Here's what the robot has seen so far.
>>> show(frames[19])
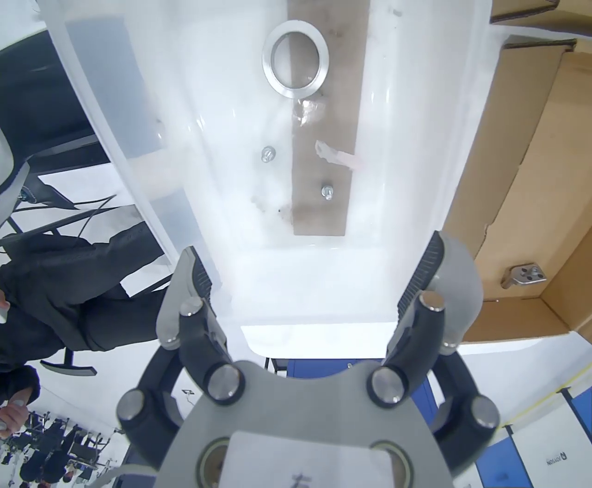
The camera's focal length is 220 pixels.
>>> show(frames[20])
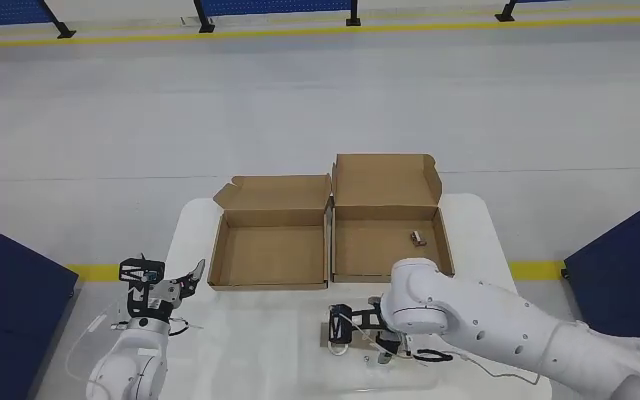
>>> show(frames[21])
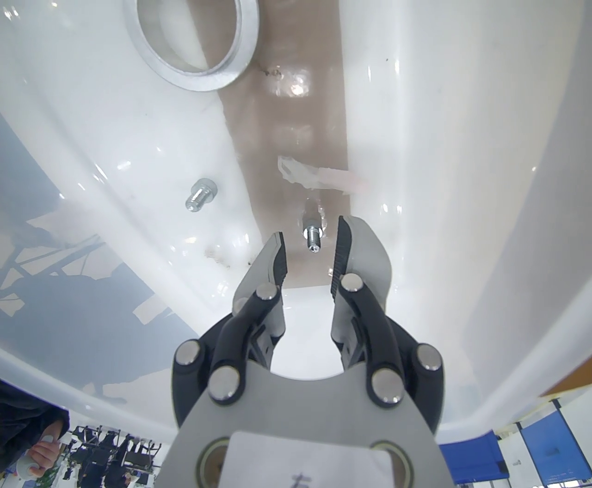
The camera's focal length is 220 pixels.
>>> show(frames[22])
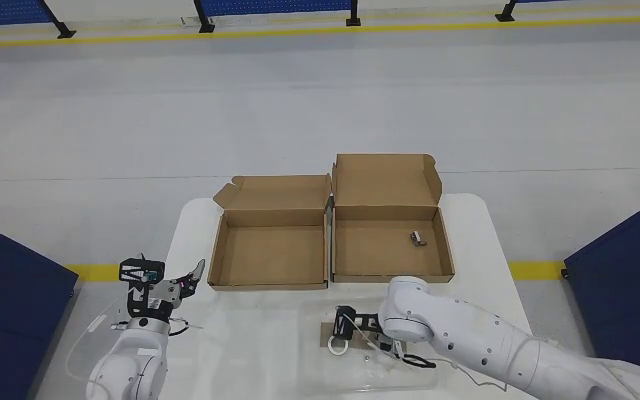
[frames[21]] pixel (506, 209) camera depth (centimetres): 14.3
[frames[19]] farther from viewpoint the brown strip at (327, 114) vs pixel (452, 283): brown strip at (327, 114)
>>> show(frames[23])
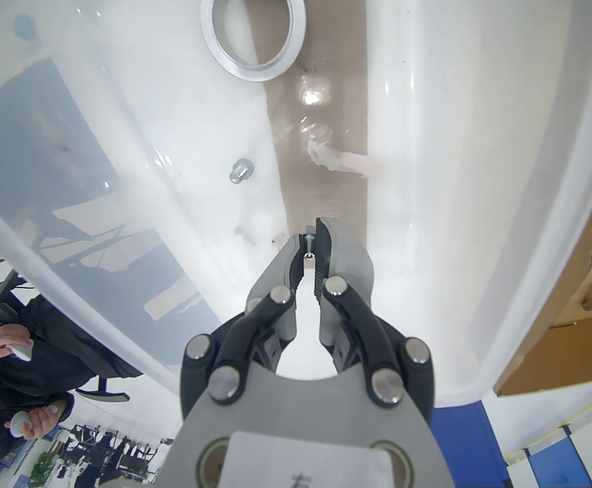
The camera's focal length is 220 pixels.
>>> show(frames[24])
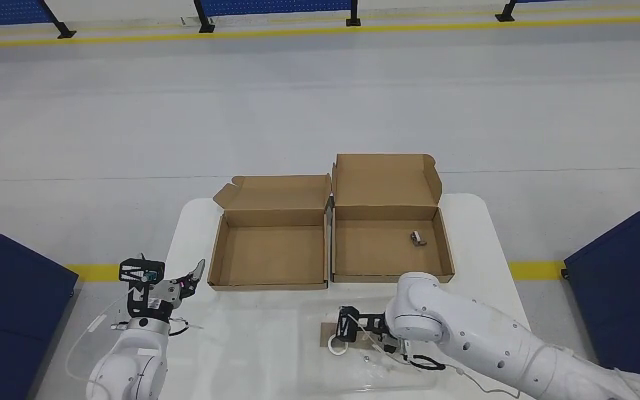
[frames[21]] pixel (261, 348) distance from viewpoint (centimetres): 7.7
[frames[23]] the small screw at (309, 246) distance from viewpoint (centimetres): 12.5
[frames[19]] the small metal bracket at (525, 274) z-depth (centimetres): 28.2
